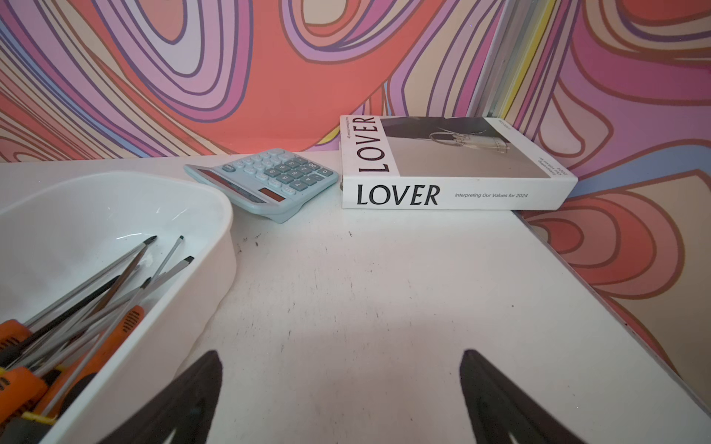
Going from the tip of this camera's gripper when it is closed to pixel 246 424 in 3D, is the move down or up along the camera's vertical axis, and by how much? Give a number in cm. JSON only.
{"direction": "down", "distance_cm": 6.0}

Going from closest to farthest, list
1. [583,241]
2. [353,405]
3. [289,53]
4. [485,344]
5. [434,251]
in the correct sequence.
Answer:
[353,405], [485,344], [434,251], [583,241], [289,53]

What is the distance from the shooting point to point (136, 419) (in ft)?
0.20

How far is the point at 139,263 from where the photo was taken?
0.734 ft

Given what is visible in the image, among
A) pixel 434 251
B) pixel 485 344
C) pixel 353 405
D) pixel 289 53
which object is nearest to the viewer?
pixel 353 405

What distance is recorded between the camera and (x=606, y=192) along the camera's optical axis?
0.897 ft

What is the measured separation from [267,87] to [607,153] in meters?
0.44

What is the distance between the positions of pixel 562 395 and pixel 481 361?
140mm

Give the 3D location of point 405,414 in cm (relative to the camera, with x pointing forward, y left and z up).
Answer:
(15.3, -3.6, -11.0)

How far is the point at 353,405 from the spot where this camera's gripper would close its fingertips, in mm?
81

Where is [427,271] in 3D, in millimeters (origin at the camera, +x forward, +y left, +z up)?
(232, -75, -43)

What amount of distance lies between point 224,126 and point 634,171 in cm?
51.7

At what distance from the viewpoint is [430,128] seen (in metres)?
0.37

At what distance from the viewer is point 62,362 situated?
0.529 feet

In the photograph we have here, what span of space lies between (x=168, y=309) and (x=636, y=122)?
422mm

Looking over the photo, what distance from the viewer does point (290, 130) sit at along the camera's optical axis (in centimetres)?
41.7

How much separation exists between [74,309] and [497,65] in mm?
562

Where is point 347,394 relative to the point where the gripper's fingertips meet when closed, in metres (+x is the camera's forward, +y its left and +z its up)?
(0.063, 0.000, -0.052)

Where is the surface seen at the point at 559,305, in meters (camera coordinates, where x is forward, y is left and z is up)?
(0.213, -0.183, -0.067)

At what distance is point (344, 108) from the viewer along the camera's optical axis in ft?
1.34

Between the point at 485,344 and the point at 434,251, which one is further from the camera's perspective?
the point at 434,251

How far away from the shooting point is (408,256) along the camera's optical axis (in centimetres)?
24.4

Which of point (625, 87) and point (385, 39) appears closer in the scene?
point (625, 87)

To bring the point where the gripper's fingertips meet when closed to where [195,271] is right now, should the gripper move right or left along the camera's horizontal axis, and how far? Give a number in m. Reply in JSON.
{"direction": "left", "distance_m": 0.093}

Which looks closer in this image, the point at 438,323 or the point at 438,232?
the point at 438,323

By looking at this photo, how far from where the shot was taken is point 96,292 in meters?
0.20

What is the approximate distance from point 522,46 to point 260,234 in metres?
0.45
